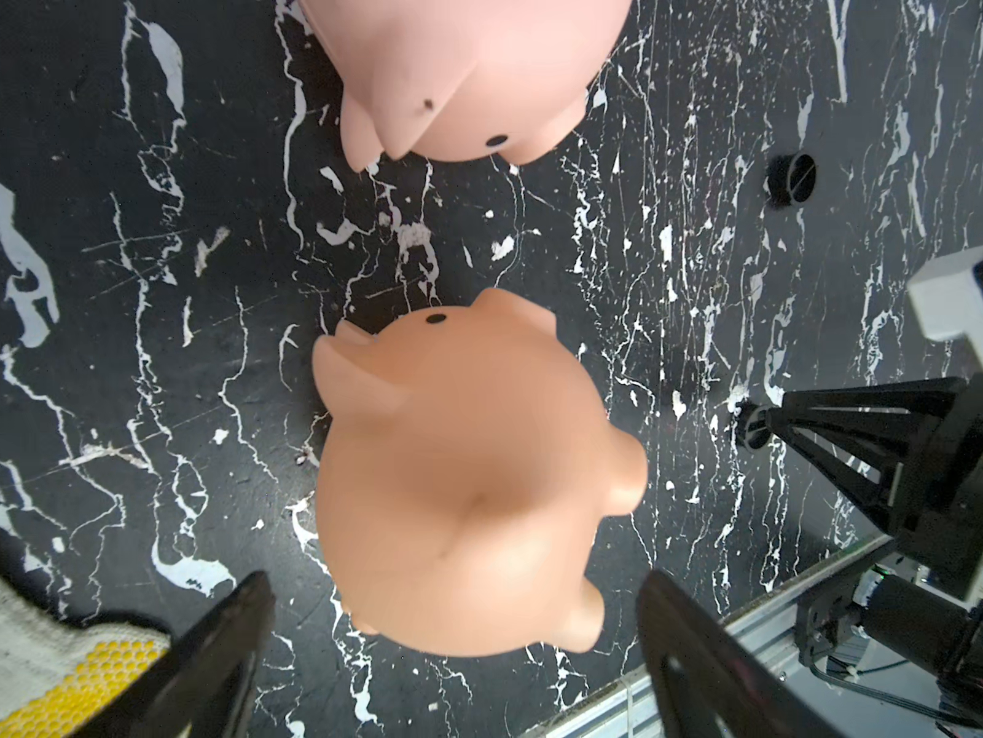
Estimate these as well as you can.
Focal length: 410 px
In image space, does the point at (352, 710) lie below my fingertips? Yes.
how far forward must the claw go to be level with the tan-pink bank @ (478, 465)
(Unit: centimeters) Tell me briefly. 2.5 cm forward.
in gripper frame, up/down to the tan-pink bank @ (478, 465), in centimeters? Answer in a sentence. Move 1.5 cm up.
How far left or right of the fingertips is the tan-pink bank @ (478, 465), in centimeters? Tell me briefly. 0.5 cm to the right.
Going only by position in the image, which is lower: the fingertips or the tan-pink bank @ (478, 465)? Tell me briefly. In the image, the fingertips appear lower than the tan-pink bank @ (478, 465).
